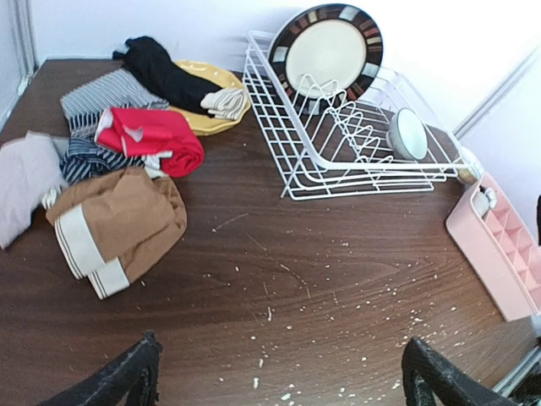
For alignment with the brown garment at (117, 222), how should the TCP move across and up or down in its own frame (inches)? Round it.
left: 6 in and down: 1 in
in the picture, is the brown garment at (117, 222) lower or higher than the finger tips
higher
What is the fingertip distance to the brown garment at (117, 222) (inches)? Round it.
9 in
